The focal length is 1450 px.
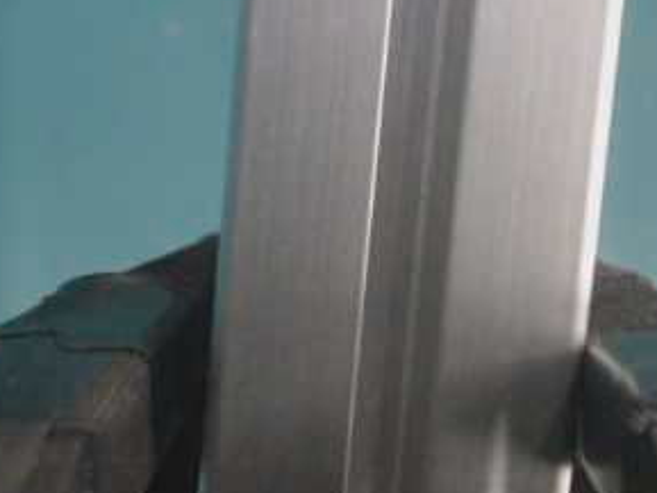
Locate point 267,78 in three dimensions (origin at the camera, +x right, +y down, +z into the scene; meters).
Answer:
(-0.005, -0.013, 0.111)

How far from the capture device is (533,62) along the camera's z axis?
110 mm

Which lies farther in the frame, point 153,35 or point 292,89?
point 153,35

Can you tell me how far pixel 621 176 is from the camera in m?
0.49

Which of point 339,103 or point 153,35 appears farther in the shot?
point 153,35

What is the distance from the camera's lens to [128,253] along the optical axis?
499 mm

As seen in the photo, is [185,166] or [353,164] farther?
[185,166]

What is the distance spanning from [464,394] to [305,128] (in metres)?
0.02

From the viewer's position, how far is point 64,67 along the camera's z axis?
492mm

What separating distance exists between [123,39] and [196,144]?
4.3 centimetres

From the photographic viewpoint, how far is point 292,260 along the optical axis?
0.374ft

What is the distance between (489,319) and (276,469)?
21mm

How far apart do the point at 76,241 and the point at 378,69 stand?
397 mm

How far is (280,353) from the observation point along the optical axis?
115 mm

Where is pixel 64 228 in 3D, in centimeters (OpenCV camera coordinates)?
(-9.0, -0.6, 49.8)

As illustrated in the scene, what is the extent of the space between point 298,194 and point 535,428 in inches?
1.03

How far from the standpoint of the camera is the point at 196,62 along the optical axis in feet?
1.61

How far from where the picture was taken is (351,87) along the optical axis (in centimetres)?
11.2

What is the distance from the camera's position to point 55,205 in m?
0.50

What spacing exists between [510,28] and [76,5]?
0.40 meters

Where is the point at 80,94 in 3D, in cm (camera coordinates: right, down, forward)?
(-8.4, -5.2, 49.3)
